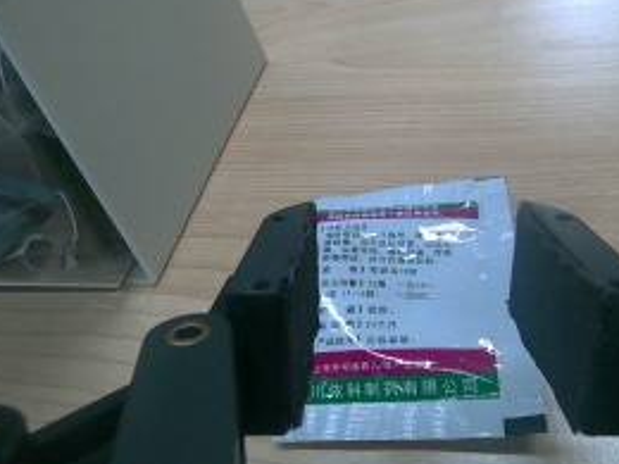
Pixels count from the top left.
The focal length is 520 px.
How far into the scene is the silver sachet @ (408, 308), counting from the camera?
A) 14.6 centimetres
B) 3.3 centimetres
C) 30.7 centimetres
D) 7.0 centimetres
A)
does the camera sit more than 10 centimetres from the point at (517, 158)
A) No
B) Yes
B)
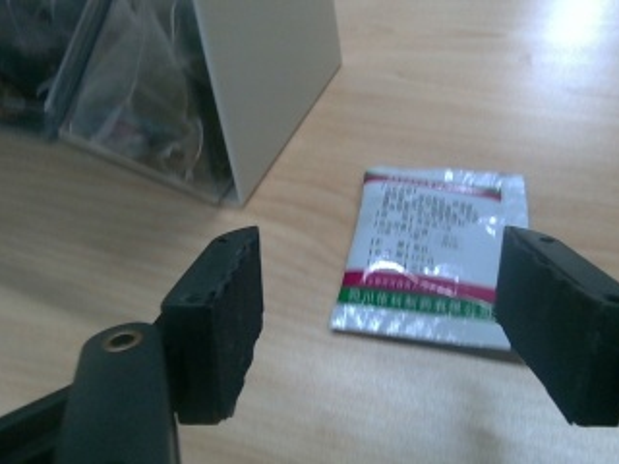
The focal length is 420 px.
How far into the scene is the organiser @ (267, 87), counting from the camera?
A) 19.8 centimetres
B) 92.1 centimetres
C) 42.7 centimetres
A)
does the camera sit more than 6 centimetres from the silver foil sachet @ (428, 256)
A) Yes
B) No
A)
